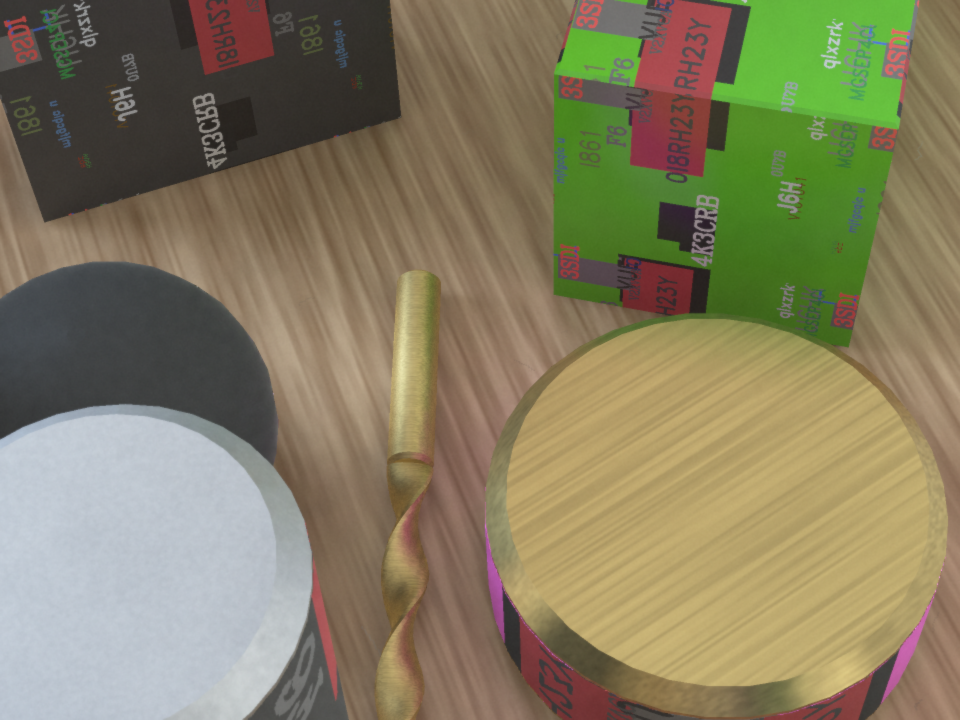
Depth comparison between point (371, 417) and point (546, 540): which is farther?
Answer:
point (371, 417)
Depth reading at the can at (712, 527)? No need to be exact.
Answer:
355 millimetres
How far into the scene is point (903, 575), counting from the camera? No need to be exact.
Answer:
348 millimetres
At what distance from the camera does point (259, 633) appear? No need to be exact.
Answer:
237 millimetres
